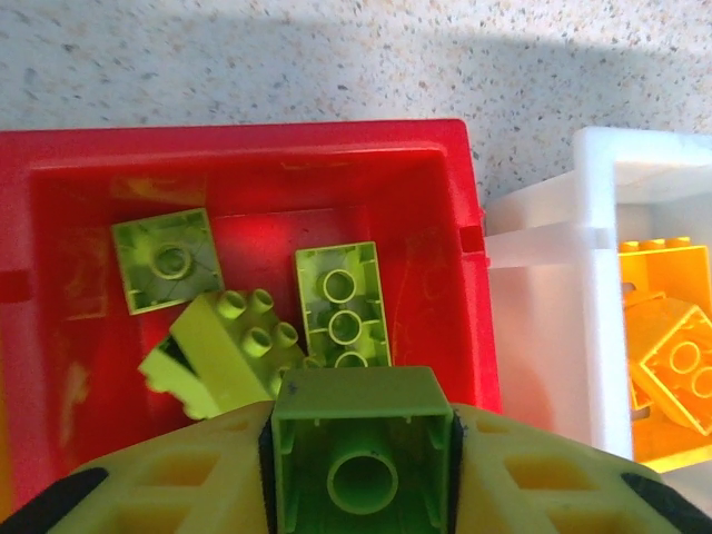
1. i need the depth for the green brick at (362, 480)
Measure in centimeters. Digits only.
8.0
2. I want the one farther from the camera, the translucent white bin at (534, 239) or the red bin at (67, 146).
translucent white bin
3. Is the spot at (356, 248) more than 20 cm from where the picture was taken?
No
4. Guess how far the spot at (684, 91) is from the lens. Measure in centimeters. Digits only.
24.5
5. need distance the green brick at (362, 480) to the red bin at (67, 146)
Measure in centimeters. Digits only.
9.5
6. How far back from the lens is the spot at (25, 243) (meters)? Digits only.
0.094
